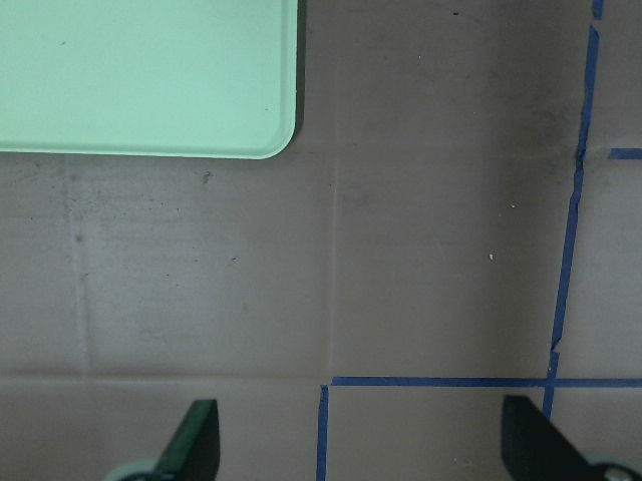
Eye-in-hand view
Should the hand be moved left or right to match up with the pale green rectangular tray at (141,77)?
Left
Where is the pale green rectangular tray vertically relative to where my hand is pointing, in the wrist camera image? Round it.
18 cm up
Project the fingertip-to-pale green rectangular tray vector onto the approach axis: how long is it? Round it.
Approximately 27 cm
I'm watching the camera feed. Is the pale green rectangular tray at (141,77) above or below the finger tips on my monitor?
Above
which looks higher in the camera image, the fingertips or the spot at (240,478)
The fingertips
